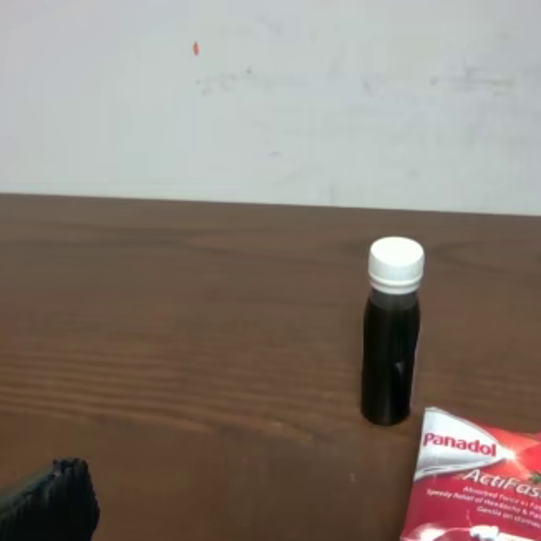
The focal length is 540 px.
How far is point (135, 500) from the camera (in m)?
0.287
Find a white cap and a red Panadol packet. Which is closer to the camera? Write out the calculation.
White cap: at (397, 256), depth ≈ 28.6 cm
Red Panadol packet: at (478, 538), depth ≈ 23.2 cm
Compare the depths: 23.2 < 28.6
Closer: red Panadol packet
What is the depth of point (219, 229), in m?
0.569
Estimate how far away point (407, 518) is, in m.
0.243
